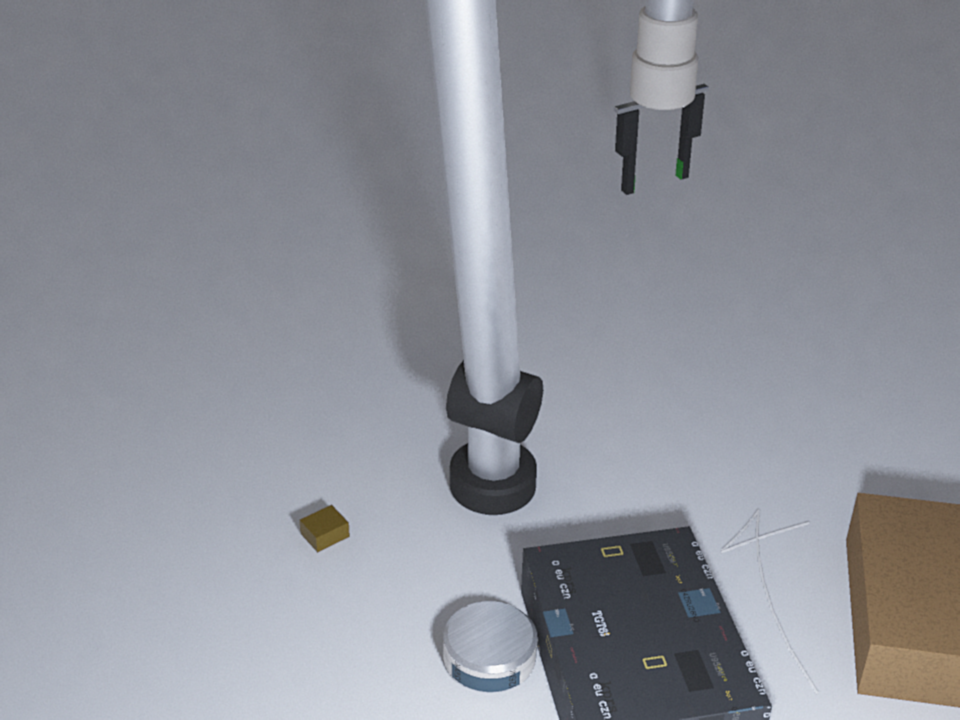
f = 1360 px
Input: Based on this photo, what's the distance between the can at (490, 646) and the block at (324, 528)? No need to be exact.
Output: Around 0.2 m.
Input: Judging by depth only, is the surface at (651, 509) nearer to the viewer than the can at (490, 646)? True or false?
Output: False.
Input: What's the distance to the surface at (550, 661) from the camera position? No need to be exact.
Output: Around 1.2 m.
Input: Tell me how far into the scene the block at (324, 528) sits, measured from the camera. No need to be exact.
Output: Around 1.4 m.
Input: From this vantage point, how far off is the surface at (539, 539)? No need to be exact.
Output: Around 1.4 m.
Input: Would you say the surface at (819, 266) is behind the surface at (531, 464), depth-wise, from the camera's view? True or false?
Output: True.
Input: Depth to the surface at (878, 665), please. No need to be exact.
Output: Around 1.2 m.
